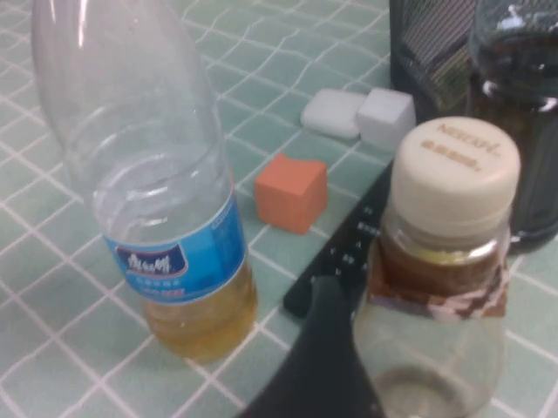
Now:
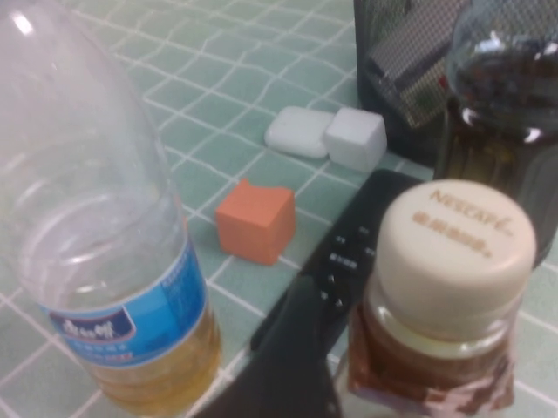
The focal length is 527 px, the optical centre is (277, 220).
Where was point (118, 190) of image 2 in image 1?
[177, 139]
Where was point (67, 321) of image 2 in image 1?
[132, 255]
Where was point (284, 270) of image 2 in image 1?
[315, 238]
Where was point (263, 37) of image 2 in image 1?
[302, 26]
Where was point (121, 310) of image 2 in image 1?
[177, 246]
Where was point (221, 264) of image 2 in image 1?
[259, 232]
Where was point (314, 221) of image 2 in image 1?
[344, 196]
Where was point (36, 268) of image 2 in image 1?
[108, 205]
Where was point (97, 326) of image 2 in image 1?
[157, 260]
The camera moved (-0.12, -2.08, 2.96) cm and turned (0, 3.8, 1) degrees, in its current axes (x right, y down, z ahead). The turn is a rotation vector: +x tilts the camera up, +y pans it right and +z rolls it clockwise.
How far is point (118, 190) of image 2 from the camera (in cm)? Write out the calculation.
Match in image 1: (177, 139)
Lens distortion: small
Corrected for the turn = (177, 139) rotated by (0, -3.8, -1) degrees = (139, 140)
Shift in y = 140 − 190 = -50 px
Pixels from centre = 140 − 220 = -80 px
Depth = (focal length × move down − pixels from centre × move ahead) / shift = (527 × (-2.08) − (-80) × 2.96) / (-50) = (-1096.16 − (-236.8)) / (-50) = -859.36 / (-50) = 17.2 cm
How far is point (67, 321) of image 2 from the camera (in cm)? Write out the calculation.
Match in image 1: (132, 255)
Lens distortion: small
Corrected for the turn = (132, 255) rotated by (0, -3.8, -1) degrees = (94, 259)
Shift in y = 259 − 321 = -62 px
Pixels from centre = 259 − 220 = 39 px
Depth = (focal length × move down − pixels from centre × move ahead) / shift = (527 × (-2.08) − 39 × 2.96) / (-62) = (-1096.16 − 115.44) / (-62) = -1211.6 / (-62) = 19.5 cm
